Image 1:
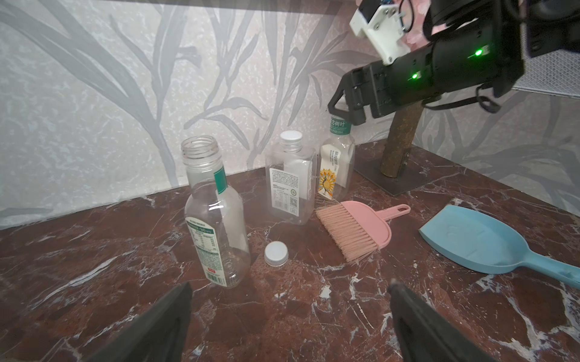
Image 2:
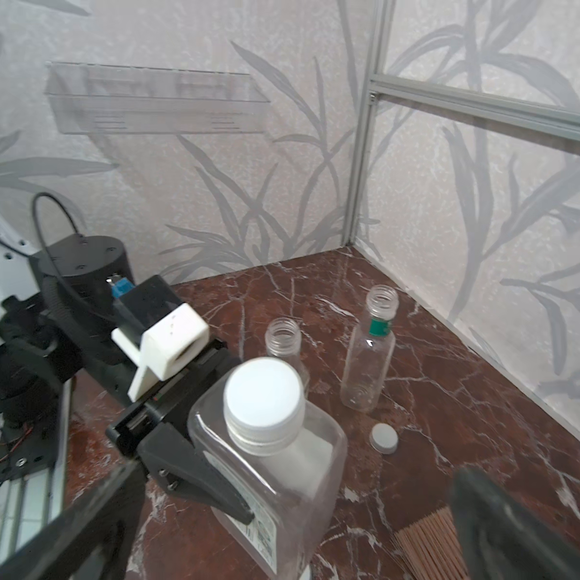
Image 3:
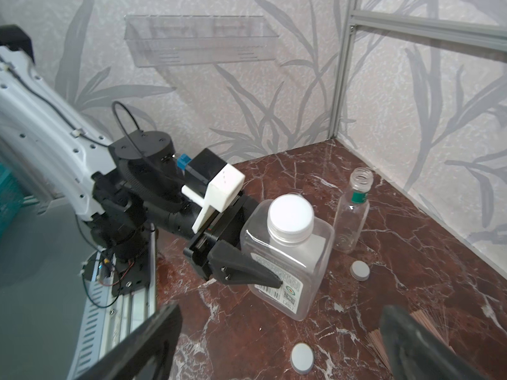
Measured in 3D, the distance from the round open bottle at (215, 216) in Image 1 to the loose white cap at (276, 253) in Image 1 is 5 inches.
